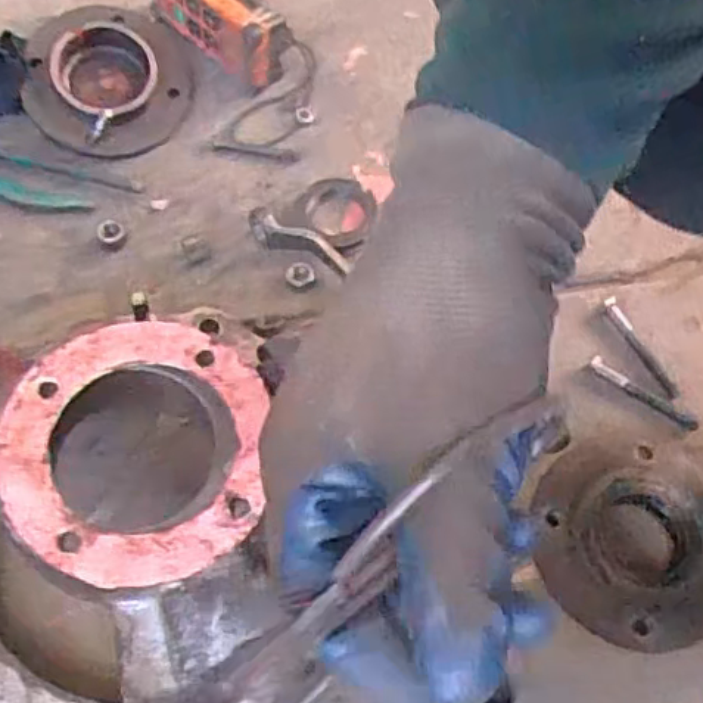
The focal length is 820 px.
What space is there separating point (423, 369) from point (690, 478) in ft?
1.531

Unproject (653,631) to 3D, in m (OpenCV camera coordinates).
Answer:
(0.209, 0.194, 0.570)

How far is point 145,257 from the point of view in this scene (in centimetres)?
73.6

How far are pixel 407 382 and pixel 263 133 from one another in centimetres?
62.1

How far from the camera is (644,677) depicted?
0.559m

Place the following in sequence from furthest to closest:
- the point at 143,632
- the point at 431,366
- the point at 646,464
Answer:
the point at 646,464 > the point at 143,632 > the point at 431,366

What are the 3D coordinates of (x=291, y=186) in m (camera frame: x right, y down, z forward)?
(-0.056, -0.151, 0.767)

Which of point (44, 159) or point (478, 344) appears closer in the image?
point (478, 344)

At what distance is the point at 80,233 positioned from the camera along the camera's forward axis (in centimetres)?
73.4

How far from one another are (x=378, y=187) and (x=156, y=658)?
0.460 meters

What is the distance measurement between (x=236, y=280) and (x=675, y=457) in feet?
1.258

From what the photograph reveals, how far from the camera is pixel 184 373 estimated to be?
0.485 meters

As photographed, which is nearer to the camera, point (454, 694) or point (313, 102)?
point (454, 694)

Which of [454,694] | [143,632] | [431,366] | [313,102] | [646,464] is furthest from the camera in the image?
[313,102]

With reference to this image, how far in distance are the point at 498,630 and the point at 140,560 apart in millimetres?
277

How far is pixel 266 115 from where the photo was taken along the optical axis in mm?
804

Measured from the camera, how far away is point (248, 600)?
0.457 meters

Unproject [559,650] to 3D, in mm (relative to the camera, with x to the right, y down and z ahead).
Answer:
(141, 203, 555)

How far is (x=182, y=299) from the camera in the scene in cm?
70.4

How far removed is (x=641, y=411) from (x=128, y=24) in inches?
22.89

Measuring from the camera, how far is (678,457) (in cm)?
63.7

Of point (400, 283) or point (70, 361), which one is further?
point (70, 361)

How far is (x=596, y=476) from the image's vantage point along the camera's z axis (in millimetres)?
604
